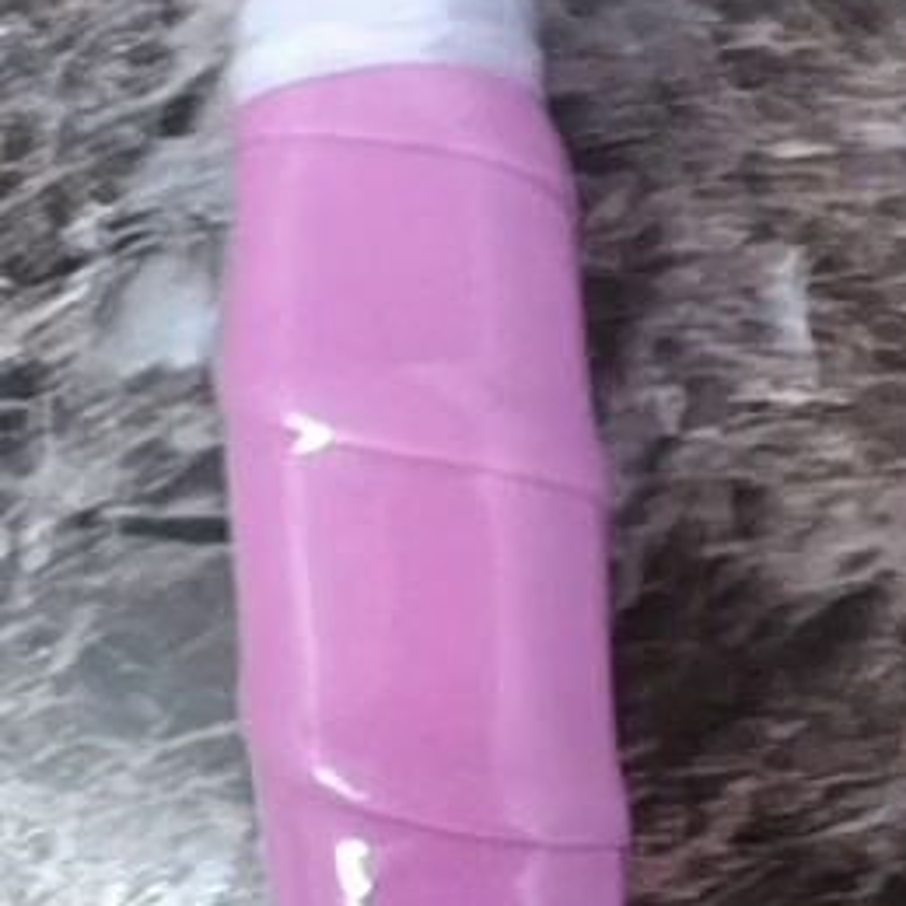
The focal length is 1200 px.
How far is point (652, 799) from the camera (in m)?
0.097
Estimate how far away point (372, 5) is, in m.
0.076
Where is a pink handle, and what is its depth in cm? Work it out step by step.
Pixel: (407, 376)
Endpoints: (251, 732), (610, 706)
Size in pixels = √((610 − 251)² + (732 − 706)²) = 360 px
Real size ≈ 2.4 cm
Depth = focal length × real size ÷ size in pixels = 1200 × 2.4 ÷ 360 = 8.0 cm
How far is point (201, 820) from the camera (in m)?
0.102
